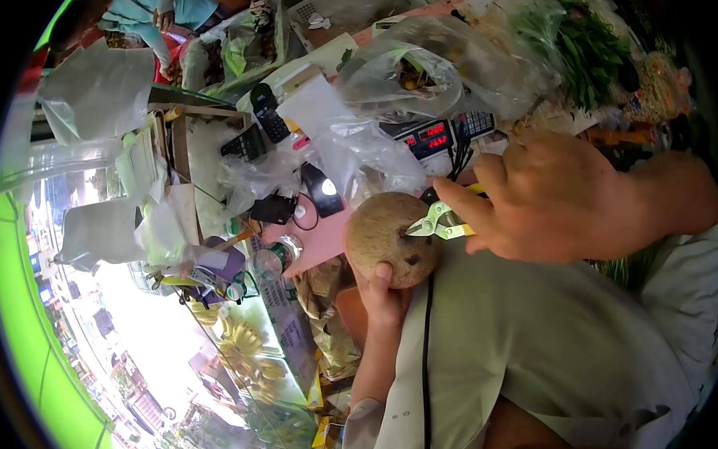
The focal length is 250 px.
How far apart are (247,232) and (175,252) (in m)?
0.244

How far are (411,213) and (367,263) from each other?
80 millimetres

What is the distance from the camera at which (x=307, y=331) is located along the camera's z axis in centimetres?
160.4

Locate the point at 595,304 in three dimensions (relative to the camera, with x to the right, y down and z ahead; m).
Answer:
(0.232, 0.079, 0.149)

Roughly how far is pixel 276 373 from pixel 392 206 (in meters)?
1.406

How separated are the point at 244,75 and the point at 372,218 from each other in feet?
2.551

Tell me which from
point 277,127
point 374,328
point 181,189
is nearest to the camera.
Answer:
point 374,328

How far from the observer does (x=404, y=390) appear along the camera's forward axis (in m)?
0.227

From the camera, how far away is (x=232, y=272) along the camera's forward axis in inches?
23.65

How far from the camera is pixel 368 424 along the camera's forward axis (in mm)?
294

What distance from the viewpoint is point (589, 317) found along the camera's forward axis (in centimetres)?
14.4

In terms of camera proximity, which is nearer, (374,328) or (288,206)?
(374,328)

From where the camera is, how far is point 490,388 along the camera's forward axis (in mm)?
158

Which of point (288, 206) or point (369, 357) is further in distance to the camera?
point (288, 206)

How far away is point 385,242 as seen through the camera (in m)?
0.279

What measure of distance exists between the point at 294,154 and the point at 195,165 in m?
0.311

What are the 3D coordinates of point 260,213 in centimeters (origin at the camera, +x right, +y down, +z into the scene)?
(-27.0, -3.1, 64.1)

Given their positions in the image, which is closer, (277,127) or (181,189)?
(181,189)

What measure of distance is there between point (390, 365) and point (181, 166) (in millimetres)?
563

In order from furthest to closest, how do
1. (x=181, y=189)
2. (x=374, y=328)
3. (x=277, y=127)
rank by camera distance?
(x=277, y=127) → (x=181, y=189) → (x=374, y=328)

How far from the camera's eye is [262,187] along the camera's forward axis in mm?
541

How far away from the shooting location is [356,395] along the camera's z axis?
37.9 cm

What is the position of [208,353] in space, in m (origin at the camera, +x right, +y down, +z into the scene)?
(-1.702, 1.422, 2.118)
